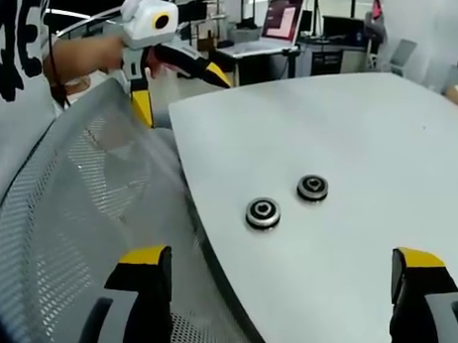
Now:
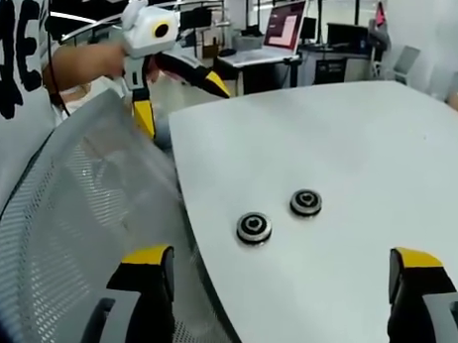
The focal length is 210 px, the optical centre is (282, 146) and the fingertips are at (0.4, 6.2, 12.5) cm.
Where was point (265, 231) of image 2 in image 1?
[274, 216]
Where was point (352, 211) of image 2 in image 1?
[357, 197]
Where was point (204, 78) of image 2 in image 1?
[205, 69]
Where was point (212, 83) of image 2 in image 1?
[213, 74]
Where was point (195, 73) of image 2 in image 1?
[195, 65]
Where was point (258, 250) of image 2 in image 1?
[267, 235]
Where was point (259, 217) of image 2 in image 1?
[268, 202]
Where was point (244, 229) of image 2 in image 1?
[253, 214]
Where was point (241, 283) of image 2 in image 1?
[251, 268]
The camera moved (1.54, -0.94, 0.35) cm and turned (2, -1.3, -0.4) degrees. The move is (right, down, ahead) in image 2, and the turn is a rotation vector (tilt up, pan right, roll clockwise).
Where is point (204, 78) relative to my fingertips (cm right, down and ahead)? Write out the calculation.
Same point in image 1: (205, 69)
Lens distortion: too large to triangulate
Estimated depth: about 25.7 cm
Right of the camera: about -10.4 cm
Down from the camera: about -9.0 cm
From the fingertips = (right, down, depth) - fingertips = (-10.4, -9.0, 25.7) - (0.4, 6.2, 12.5) = (-10.8, -15.2, 13.2) cm
Would closing now pinch that exact spot? no
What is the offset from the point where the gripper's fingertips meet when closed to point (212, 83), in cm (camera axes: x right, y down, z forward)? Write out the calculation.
Same point in image 1: (213, 74)
Lens distortion: small
With the camera's turn undone = (213, 74) rotated by (-2, 1.3, 0.4) degrees = (219, 82)
Parallax in x = 219 - 212 = 7 px, too small to triangulate
Estimated depth: about 25.8 cm
Right of the camera: about -9.2 cm
Down from the camera: about -8.2 cm
From the fingertips = (right, down, depth) - fingertips = (-9.2, -8.2, 25.8) - (0.4, 6.2, 12.5) = (-9.6, -14.4, 13.3) cm
Would closing now pinch that exact spot? no
